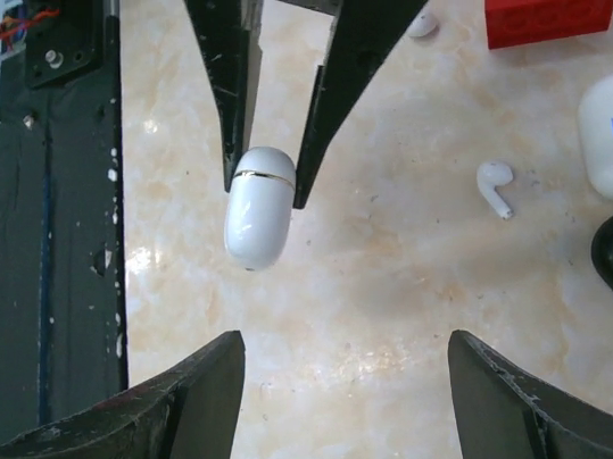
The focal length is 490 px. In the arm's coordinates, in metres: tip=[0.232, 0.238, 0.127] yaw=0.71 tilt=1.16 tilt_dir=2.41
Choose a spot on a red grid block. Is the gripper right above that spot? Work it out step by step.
Red grid block: at (535, 27)
Where the gripper would land: (412, 373)
Error right in the picture ≈ 0.076 m
Error up in the picture ≈ 0.182 m
Picture right, in the arm's axes = (cos(yaw), sin(yaw)) = (cos(0.71), sin(0.71)) = (0.758, 0.652)
Picture up, in the arm's axes = (-sin(yaw), cos(yaw)) = (-0.652, 0.758)
Move = error right × picture right + error up × picture up = 0.076 × (0.758, 0.652) + 0.182 × (-0.652, 0.758) = (-0.061, 0.188) m
New position = tip + move = (0.232, 0.238) + (-0.061, 0.188) = (0.171, 0.426) m
Distance to move = √((-0.061)² + 0.188²) = 0.198 m
Lined up (within 0.02 m)? 0.198 ≥ 0.02, so no
